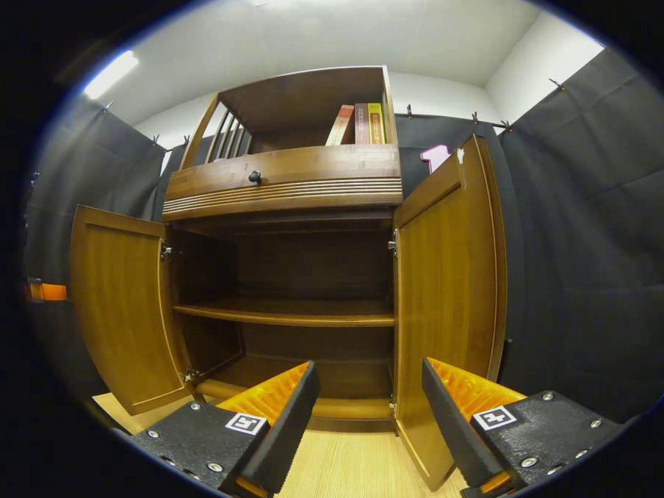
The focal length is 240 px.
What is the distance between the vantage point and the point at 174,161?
1149 mm

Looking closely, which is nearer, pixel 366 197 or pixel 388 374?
pixel 366 197

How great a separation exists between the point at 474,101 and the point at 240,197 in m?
2.385

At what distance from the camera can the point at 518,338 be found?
731 mm

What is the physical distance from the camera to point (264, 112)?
0.791m

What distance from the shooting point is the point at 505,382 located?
0.722 meters

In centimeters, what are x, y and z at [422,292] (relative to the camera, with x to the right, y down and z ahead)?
(11.9, 6.6, 28.9)

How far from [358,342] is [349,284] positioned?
0.788 ft

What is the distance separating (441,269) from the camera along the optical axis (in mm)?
230

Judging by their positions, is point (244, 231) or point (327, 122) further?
point (327, 122)

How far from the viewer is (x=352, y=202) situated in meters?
0.421

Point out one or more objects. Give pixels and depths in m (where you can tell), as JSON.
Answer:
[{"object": "ceiling", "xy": [344, 34]}, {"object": "inner shelf", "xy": [286, 313], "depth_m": 0.498}, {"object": "floor", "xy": [359, 471]}, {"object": "books", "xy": [359, 123], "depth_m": 0.625}, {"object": "shoe cabinet", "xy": [286, 180], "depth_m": 0.451}]

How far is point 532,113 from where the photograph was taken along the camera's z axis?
0.643 m

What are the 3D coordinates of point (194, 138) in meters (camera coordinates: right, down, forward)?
(-0.456, -0.396, 0.580)

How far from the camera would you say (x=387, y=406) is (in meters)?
0.447

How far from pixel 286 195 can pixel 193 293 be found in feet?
1.402

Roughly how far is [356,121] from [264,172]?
37.7cm
